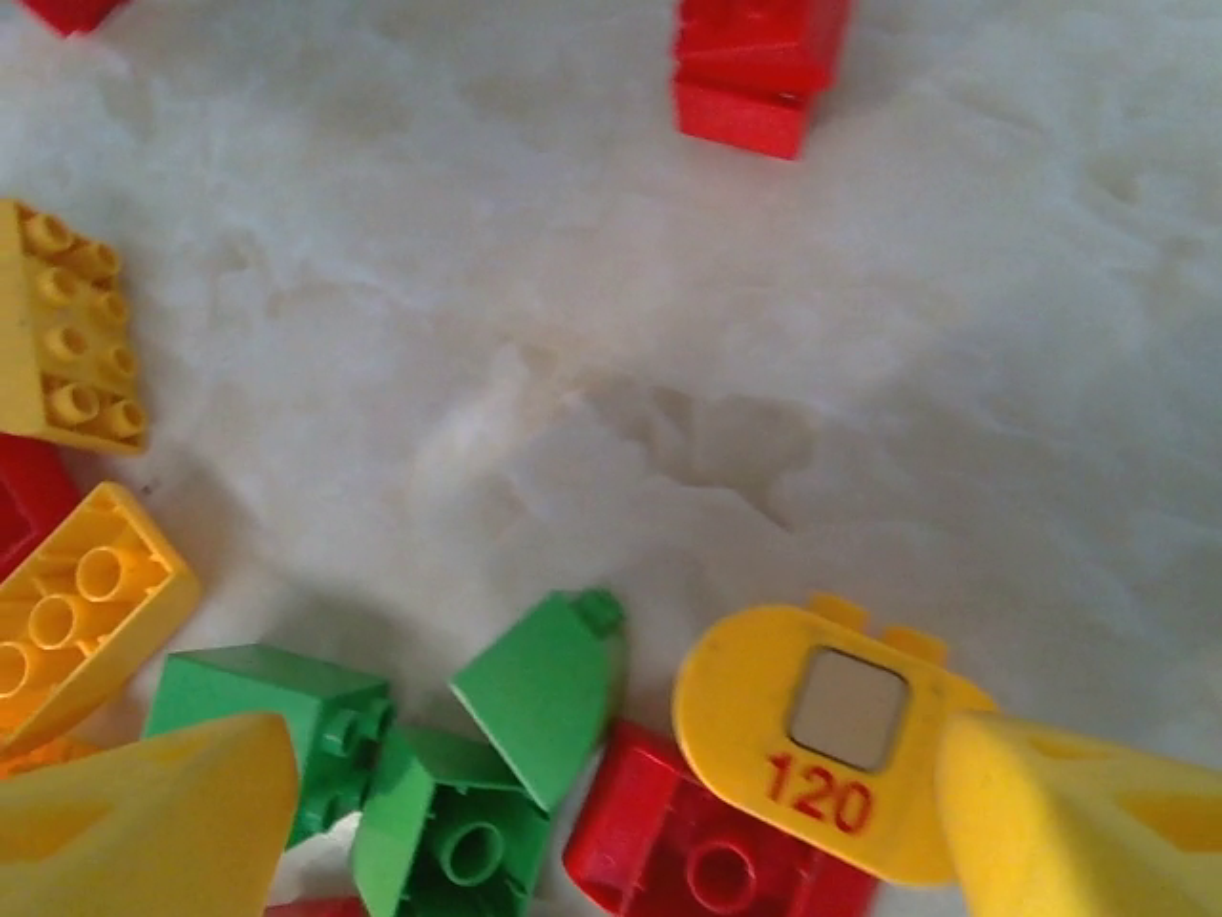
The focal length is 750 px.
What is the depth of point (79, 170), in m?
0.224
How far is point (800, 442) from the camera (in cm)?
17.7
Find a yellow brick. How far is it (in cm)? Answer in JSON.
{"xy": [69, 367], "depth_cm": 18.6}
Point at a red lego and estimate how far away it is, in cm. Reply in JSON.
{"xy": [659, 849], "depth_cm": 14.8}
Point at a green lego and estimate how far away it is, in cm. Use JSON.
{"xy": [451, 835], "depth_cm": 15.1}
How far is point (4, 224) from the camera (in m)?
0.184
